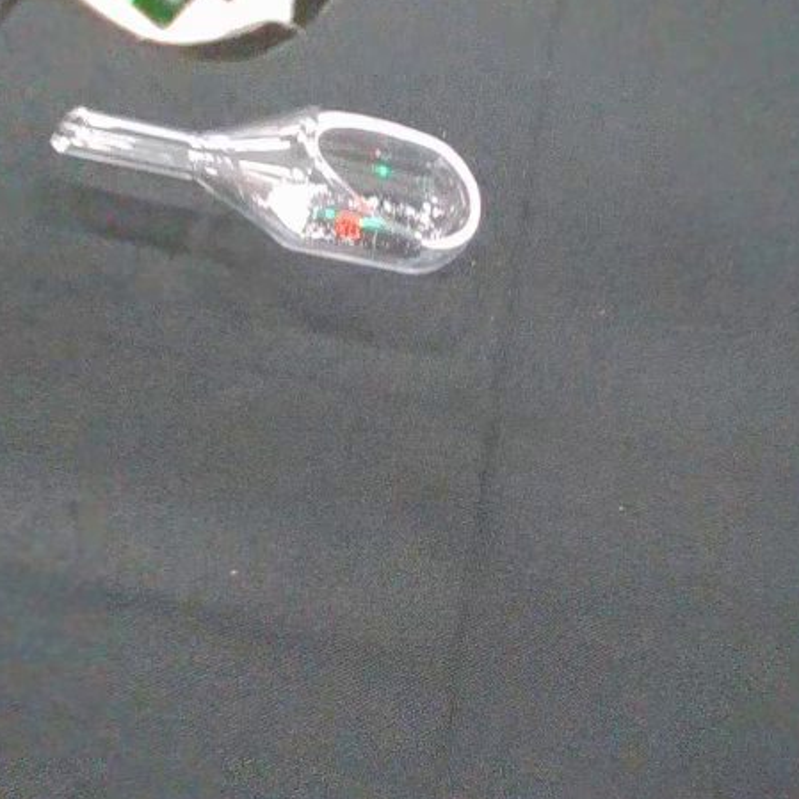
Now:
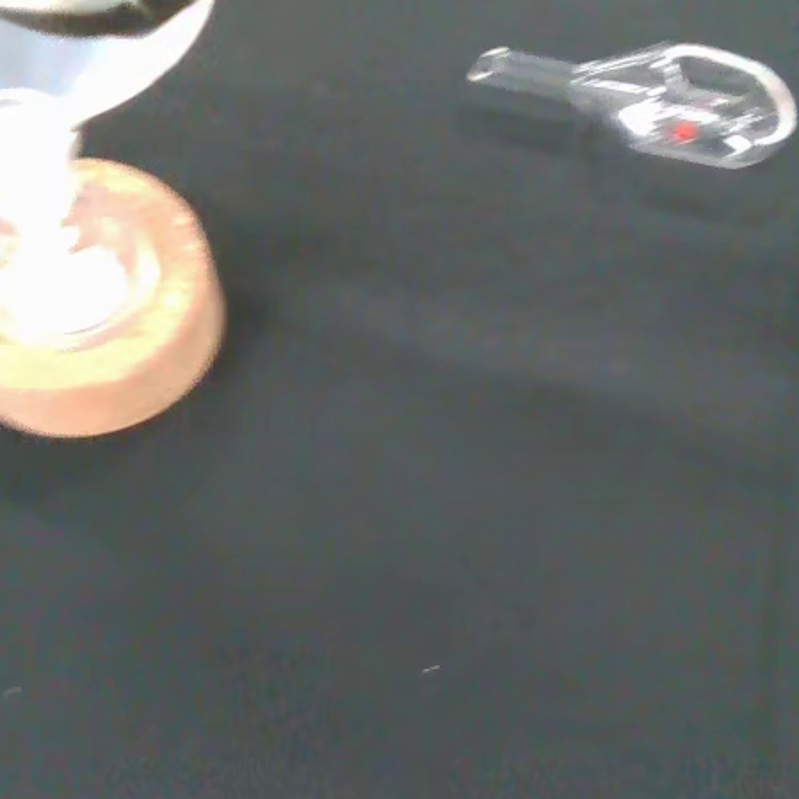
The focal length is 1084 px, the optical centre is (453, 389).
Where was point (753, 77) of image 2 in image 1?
[430, 156]
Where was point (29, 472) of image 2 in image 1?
out of view
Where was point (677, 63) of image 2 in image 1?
[331, 135]
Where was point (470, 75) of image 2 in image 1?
[55, 143]
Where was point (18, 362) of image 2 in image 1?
out of view
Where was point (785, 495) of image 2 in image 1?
[455, 740]
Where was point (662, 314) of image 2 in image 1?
[305, 478]
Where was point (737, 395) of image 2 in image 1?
[399, 594]
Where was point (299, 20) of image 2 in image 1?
out of view
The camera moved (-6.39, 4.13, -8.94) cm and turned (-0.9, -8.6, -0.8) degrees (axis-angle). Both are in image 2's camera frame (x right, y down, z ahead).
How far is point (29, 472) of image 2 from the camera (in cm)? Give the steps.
Same point in image 1: out of view, so can't triangulate
Depth by eye: about 31.4 cm
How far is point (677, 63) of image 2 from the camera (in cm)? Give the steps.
Same point in image 1: (331, 135)
Lens distortion: small
With the camera's turn undone = (331, 135) rotated by (0.9, 8.6, 0.8) degrees = (498, 118)
Shift in x = 498 - 677 = -179 px
Pixels from centre = 498 - 453 = 45 px
Depth = (focal length * move right - pixels from centre * move ahead) / shift = (1084 * (-6.39) - 45 * (-8.94)) / (-179) = (-6926.76 - (-402.3)) / (-179) = -6524.46 / (-179) = 36.4 cm
